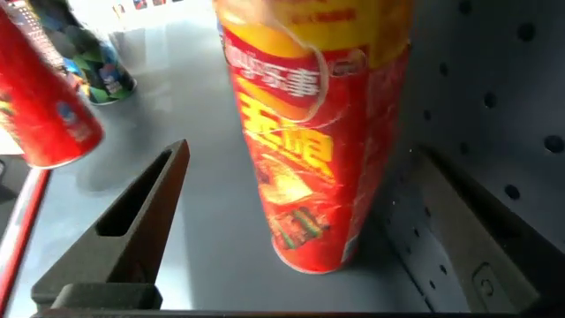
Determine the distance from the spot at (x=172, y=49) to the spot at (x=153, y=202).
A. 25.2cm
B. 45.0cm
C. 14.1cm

B

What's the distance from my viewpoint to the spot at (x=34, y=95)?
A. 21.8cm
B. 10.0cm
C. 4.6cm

A

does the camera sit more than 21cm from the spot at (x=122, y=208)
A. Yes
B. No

B

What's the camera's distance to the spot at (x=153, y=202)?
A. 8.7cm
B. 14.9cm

A

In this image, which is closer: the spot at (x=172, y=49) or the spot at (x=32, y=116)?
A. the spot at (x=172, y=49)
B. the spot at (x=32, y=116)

B

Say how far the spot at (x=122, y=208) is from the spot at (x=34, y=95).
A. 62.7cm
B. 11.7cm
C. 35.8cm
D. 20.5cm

D

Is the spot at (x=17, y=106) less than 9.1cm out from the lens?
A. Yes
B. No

B

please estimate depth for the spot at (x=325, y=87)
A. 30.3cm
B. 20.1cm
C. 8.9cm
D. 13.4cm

C

